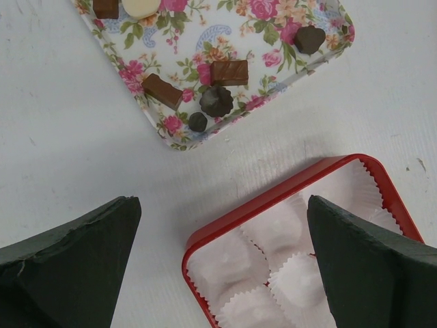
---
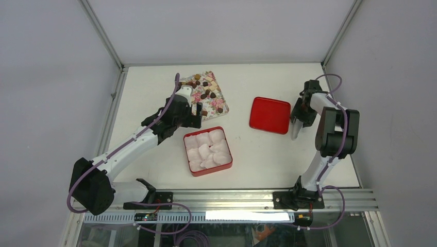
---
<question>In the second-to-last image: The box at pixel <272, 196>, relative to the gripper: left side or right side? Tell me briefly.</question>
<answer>Going by the photo, right.</answer>
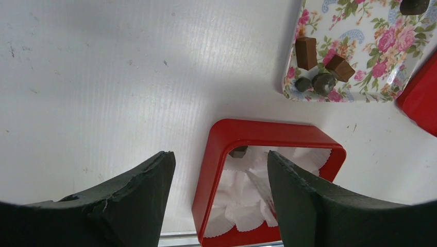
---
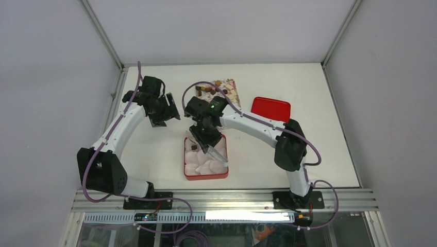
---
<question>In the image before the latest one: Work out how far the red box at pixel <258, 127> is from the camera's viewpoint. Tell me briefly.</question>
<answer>Roughly 0.287 meters.</answer>
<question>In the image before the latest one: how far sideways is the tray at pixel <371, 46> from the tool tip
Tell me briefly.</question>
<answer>Maybe 0.202 meters right.</answer>
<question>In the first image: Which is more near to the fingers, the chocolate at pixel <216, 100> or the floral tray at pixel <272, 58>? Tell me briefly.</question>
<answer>I'd say the chocolate.</answer>
